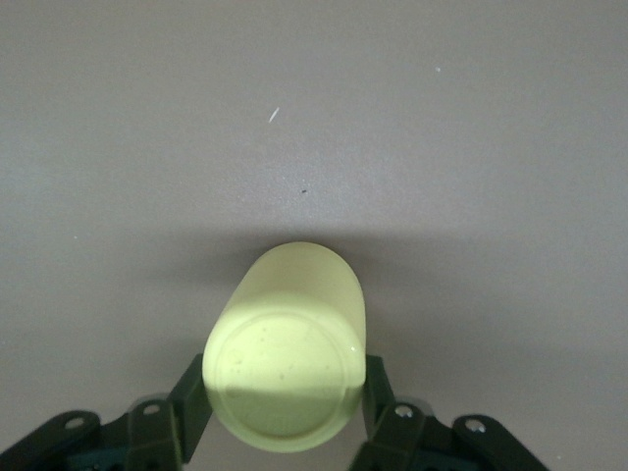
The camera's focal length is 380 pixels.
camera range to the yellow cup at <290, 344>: 5.1 in
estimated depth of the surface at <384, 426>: 4.2 in
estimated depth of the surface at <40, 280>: 8.5 in
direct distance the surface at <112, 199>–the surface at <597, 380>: 11.3 in
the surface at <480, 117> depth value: 8.0 in
